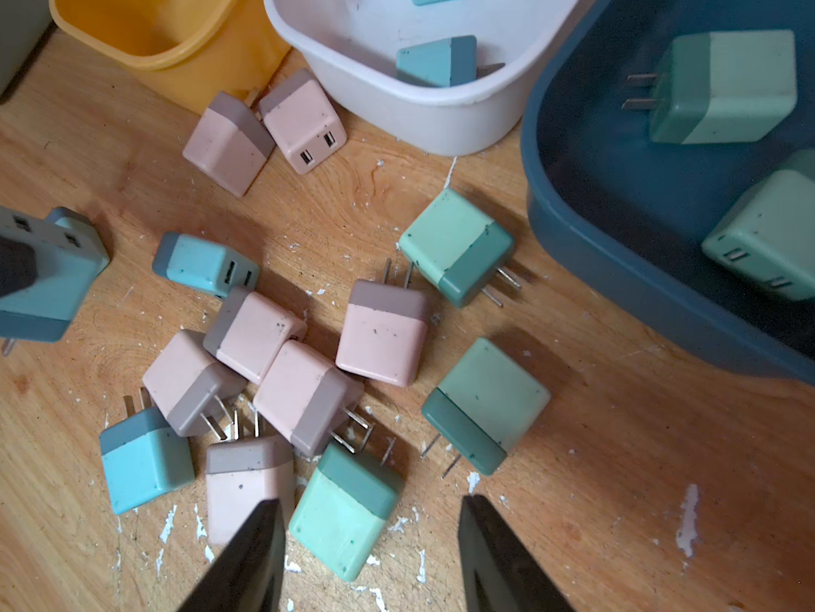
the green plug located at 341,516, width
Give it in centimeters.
4
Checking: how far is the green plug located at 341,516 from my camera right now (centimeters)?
17
